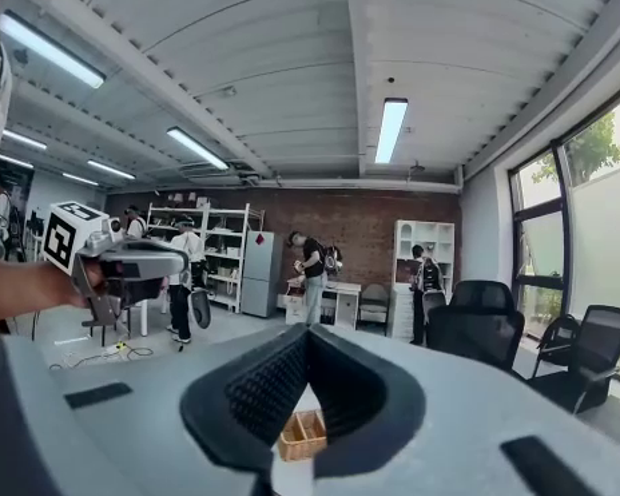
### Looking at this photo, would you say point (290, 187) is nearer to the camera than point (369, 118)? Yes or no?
no

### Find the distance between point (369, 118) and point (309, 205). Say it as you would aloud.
two hundred twelve centimetres

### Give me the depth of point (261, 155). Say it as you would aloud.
three hundred forty-four centimetres

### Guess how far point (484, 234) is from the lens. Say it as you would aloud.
two hundred fifty-one centimetres

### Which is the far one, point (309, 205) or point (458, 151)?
point (309, 205)

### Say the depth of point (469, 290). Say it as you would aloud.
ninety-one centimetres

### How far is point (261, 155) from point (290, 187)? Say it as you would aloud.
eighty-six centimetres

